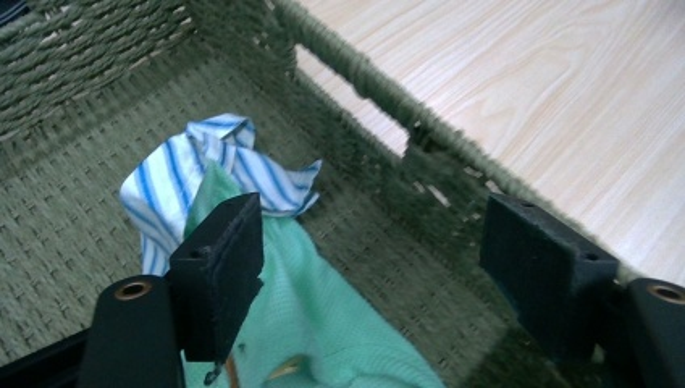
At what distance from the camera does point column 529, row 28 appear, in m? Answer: 0.310
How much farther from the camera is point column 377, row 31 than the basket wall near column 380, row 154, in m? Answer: 0.127
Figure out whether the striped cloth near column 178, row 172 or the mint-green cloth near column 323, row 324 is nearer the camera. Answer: striped cloth
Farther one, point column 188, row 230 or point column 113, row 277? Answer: point column 113, row 277
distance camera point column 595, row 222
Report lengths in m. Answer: 0.240
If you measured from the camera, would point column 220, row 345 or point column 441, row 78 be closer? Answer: point column 220, row 345
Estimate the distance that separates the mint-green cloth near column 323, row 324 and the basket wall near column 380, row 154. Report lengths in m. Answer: 0.101
